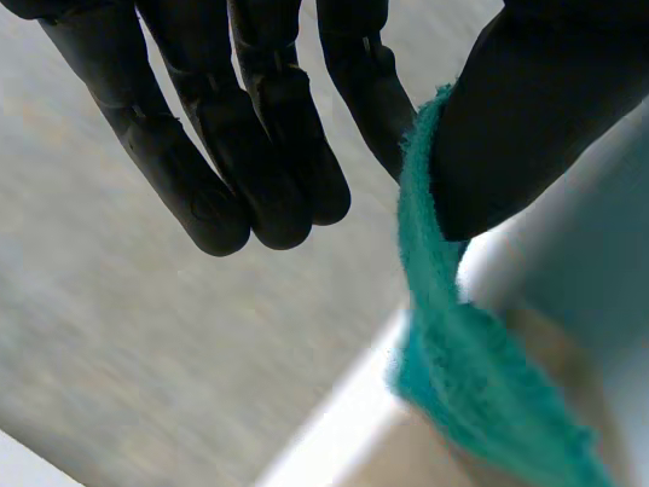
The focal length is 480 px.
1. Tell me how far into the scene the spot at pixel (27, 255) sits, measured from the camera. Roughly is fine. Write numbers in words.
Fifty centimetres
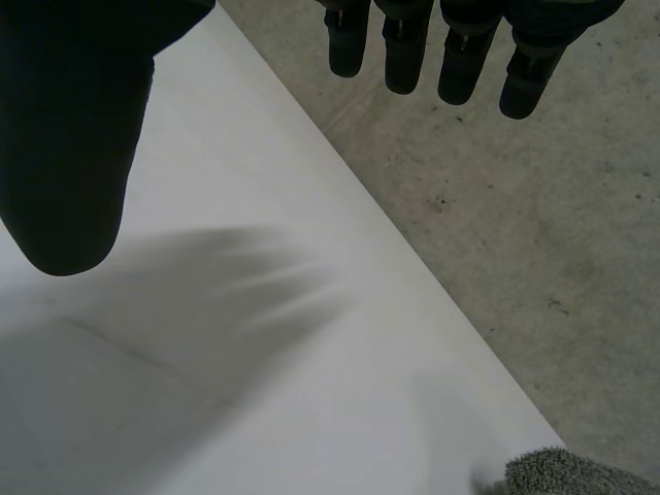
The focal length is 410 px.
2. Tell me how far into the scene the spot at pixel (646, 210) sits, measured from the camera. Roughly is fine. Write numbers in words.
Forty-nine centimetres
